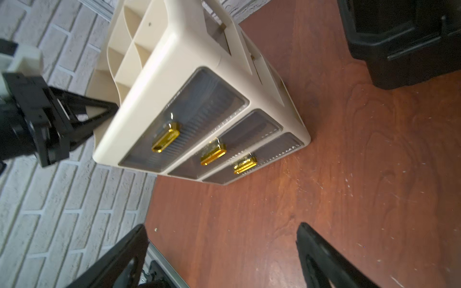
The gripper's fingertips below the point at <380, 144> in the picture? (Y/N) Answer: Y
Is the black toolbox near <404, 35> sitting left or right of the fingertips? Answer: right
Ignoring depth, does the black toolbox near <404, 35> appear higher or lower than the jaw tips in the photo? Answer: higher
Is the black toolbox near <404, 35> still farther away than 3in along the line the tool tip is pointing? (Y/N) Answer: Y
